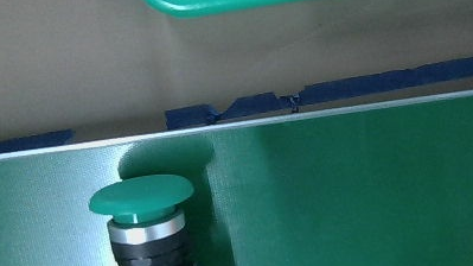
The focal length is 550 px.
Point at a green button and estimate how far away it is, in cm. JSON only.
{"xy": [145, 198], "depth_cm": 20.5}
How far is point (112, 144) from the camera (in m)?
0.23
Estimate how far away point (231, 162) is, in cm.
22.6
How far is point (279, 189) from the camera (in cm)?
22.6
